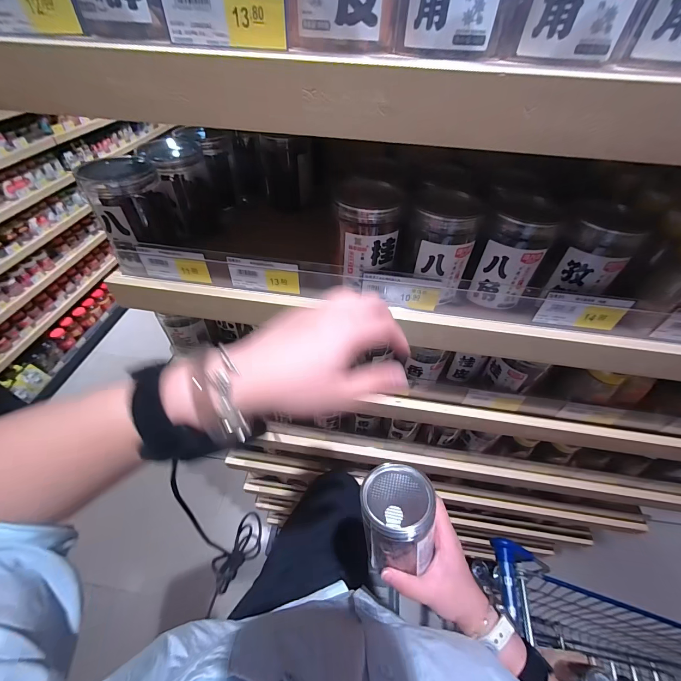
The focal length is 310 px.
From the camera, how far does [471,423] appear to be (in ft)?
1.503

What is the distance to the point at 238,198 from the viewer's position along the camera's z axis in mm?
475

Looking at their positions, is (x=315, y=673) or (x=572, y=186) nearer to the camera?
(x=315, y=673)

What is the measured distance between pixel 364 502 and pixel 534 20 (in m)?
0.385

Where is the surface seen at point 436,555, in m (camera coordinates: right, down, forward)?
(0.098, 0.221, 0.317)

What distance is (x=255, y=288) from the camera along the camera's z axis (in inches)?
13.77

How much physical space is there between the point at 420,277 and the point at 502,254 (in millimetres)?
77

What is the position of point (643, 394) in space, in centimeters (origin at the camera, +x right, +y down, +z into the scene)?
(42.7, 7.6, 43.3)

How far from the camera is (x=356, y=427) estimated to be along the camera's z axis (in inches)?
23.58

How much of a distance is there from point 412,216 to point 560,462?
1.789 ft

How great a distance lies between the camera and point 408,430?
0.572 meters

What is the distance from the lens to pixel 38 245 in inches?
68.56

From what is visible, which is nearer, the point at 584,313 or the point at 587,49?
the point at 587,49

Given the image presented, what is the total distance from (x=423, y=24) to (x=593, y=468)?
69.1 cm

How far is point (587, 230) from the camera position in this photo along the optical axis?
28.4cm

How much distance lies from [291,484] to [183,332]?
0.632m

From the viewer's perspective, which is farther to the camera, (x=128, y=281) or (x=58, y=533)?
(x=128, y=281)

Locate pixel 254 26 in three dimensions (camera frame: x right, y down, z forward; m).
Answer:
(-0.054, -0.196, 0.192)

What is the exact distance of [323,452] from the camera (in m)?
0.648

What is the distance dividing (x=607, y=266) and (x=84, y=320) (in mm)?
2557

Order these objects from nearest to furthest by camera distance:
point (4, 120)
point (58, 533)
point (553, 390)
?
point (58, 533)
point (553, 390)
point (4, 120)

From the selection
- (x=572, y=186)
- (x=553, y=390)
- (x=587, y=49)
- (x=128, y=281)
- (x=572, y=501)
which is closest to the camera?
(x=587, y=49)

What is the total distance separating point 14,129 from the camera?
156.2cm
